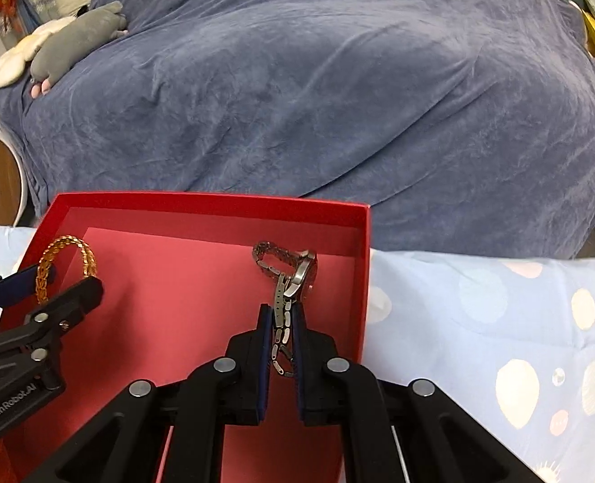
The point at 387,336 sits 14 centimeters from the camera.
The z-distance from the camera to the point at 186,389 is 6 centimeters.
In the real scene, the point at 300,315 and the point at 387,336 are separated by 6 centimeters, point to point.
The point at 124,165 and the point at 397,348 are 83 centimeters apart.
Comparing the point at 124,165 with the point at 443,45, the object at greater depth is the point at 124,165.
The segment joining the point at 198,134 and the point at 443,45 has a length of 58 centimeters.
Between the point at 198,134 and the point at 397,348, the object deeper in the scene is the point at 198,134.
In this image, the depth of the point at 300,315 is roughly 11 centimeters.
